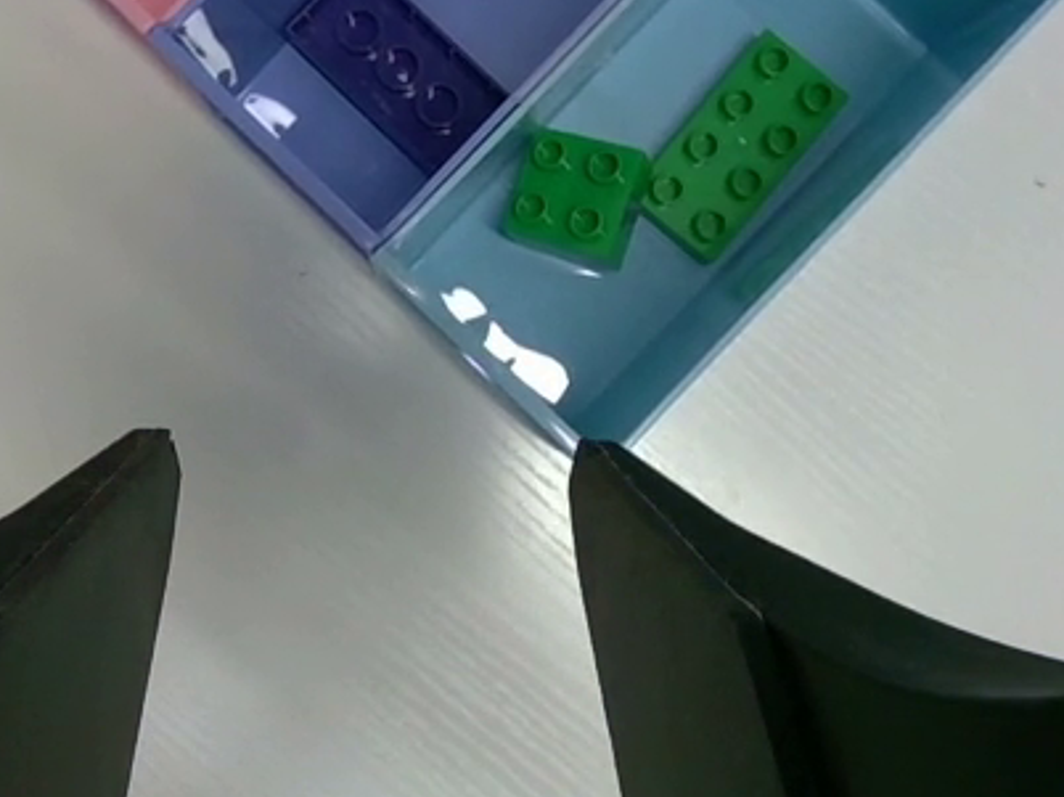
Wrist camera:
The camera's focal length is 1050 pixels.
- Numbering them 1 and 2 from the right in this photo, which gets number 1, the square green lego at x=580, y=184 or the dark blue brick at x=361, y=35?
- The square green lego
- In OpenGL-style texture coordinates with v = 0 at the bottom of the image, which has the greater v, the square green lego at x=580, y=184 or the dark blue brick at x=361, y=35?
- The dark blue brick
